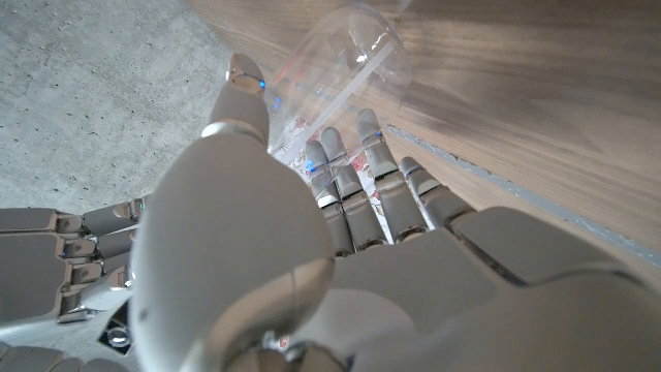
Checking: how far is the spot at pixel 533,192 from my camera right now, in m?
I'd say 0.174 metres.

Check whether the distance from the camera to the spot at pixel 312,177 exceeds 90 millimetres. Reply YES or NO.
YES

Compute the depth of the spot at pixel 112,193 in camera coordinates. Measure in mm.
Depth: 713 millimetres.

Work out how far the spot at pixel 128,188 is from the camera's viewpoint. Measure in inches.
Roughly 28.8 inches from the viewpoint.

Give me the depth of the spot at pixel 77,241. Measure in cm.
The spot at pixel 77,241 sits about 18.4 centimetres away.

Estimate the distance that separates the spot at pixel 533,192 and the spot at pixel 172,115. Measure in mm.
841 millimetres

